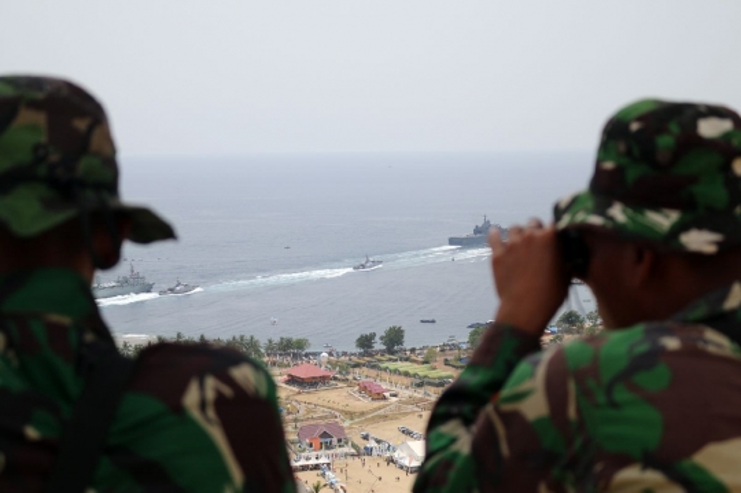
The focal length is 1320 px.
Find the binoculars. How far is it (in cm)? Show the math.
Pixel: (574, 253)
Edge pixels: (567, 230), (582, 278)
Apparent size = √((582 - 567)² + (278 - 230)²) = 50 px
Physical size ≈ 6.0 cm
Distance from the camera = focal length × physical size / apparent size = 1320 × 6.0 / 50 = 158.4 cm
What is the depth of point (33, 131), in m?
1.525
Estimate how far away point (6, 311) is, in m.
1.518
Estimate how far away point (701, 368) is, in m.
1.531
